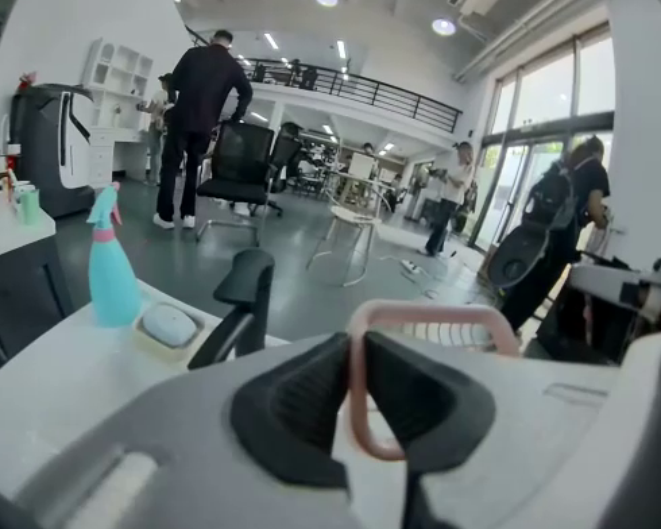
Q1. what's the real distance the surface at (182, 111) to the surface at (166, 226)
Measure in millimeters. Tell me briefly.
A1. distance from the surface at (182, 111) to the surface at (166, 226) is roughly 928 millimeters

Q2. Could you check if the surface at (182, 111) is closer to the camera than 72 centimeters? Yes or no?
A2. No

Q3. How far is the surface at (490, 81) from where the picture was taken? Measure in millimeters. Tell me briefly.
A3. The camera sees the surface at (490, 81) at a depth of 2731 millimeters.

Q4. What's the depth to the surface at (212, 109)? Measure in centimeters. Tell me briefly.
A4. Looking through the camera, the surface at (212, 109) is about 121.9 centimeters away.

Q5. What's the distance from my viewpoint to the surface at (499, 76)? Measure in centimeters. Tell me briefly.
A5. The camera sees the surface at (499, 76) at a depth of 250.2 centimeters.

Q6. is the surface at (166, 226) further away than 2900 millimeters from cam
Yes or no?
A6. No

